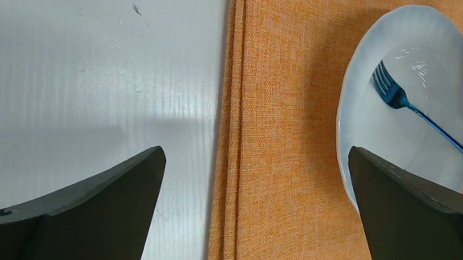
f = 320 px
range to the blue fork from gripper tips ... 19.3 centimeters
Euclidean distance to the plate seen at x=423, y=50 from fingertips ... 23.4 centimeters
